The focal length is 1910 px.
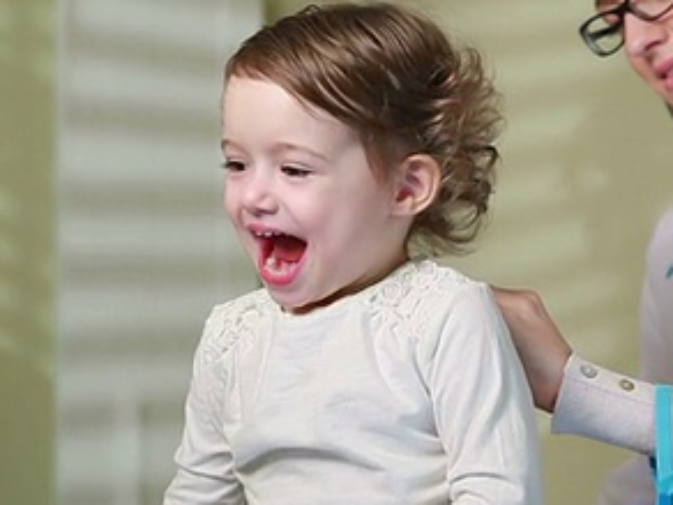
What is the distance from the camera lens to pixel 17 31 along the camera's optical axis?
2930 millimetres

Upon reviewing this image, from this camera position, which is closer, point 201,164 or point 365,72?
point 365,72

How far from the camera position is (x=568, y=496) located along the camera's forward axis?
3.43m

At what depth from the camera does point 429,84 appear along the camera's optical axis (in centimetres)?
135

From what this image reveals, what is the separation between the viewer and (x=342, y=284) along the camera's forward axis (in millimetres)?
1337

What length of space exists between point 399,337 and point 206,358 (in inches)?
6.9

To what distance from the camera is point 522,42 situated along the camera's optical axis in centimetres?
348

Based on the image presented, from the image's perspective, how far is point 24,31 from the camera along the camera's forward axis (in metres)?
2.95

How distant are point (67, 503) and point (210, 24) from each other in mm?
869

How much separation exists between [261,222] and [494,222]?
2274mm

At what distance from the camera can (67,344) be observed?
3035 mm

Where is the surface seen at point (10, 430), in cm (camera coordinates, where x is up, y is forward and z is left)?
(-27, 295, 50)

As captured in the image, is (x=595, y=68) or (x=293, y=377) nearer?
(x=293, y=377)

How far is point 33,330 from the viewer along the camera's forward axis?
117 inches

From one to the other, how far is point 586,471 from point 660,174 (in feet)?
1.81

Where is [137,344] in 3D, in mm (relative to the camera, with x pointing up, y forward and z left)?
(-152, 3174, 329)

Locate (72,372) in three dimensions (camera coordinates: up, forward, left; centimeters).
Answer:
(-19, 305, 42)

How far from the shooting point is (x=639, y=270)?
334 cm

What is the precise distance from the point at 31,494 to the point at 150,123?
2.13ft

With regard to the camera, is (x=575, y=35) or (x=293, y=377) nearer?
(x=293, y=377)

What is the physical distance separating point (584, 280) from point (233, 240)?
63 cm
